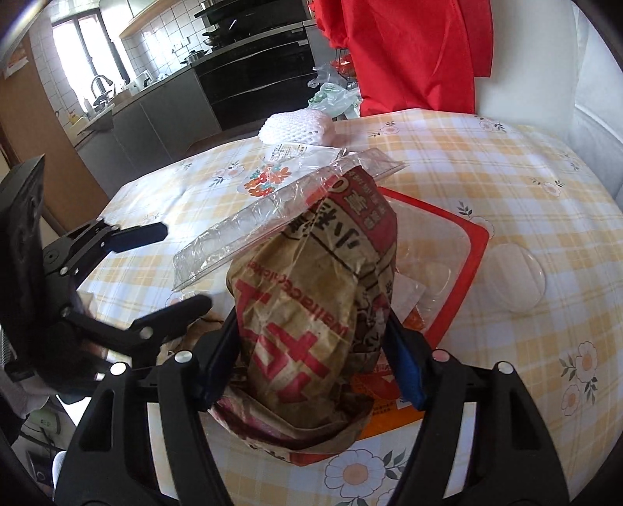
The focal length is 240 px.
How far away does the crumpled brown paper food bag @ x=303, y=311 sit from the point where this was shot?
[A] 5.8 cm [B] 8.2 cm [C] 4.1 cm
B
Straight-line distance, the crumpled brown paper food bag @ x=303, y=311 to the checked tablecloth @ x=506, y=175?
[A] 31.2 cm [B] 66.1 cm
A
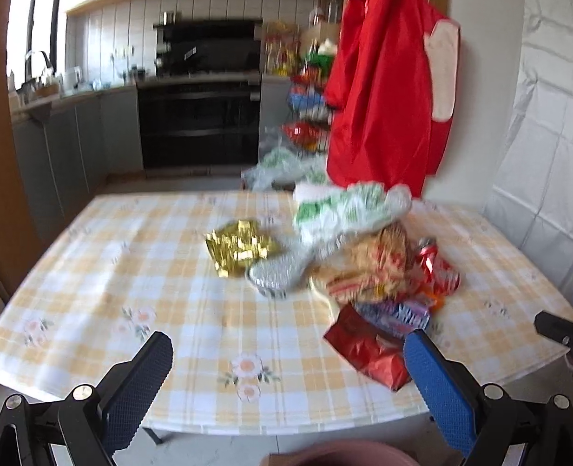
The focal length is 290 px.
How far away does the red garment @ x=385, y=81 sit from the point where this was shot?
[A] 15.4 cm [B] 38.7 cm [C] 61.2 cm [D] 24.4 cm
C
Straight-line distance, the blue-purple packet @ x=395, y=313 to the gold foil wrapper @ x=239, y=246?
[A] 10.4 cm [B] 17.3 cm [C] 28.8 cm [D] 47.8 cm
C
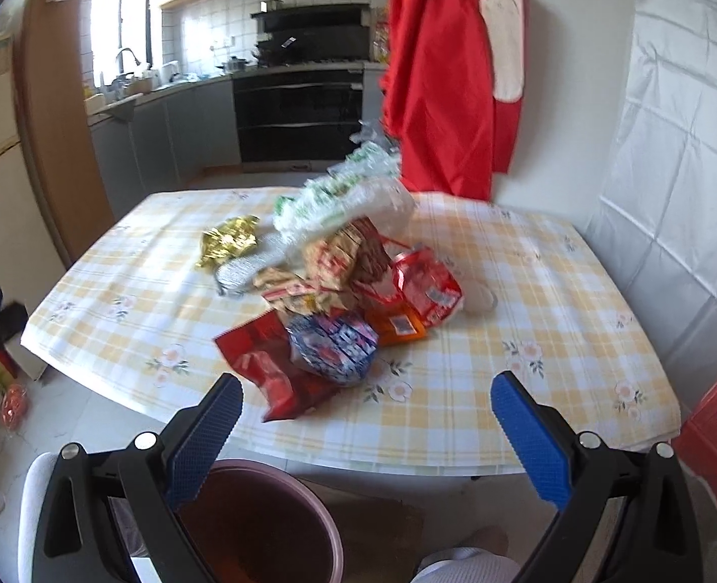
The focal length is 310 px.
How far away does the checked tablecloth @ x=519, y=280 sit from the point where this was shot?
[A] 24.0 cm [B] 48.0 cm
B
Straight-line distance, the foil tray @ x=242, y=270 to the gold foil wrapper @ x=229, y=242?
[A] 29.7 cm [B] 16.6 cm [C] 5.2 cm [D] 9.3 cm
D
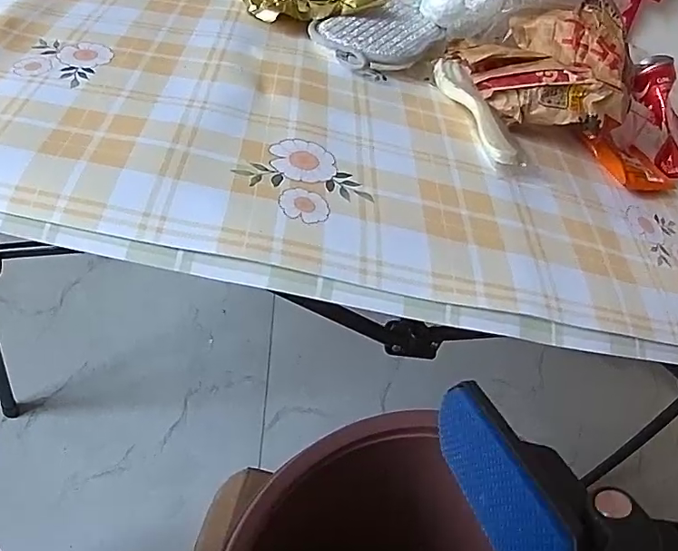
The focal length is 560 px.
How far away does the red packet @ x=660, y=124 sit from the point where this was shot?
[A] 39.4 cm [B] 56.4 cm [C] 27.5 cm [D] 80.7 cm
A
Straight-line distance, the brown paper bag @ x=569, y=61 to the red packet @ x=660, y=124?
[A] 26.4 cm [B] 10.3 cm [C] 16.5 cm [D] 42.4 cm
B
